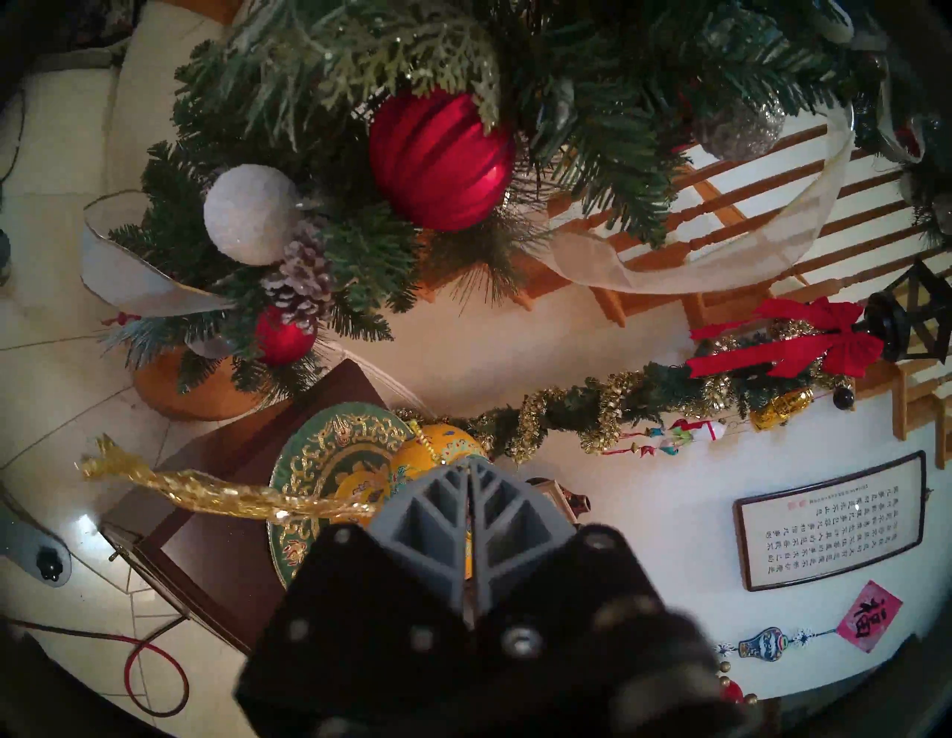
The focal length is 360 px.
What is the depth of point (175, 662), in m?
0.619
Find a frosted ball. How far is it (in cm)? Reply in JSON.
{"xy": [253, 216], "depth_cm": 21.3}
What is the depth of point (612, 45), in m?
0.139
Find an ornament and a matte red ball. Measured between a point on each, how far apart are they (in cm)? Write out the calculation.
Ornament: at (299, 288), depth ≈ 21.4 cm
Matte red ball: at (441, 173), depth ≈ 16.2 cm
Difference in the image plane ≈ 10.0 cm
Depth difference = 21.4 - 16.2 = 5.2 cm
Total distance = sqrt(difference in the image plane^2 + depth difference^2) = sqrt(10.0^2 + 5.2^2) = 11.3 cm
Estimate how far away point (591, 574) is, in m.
0.060
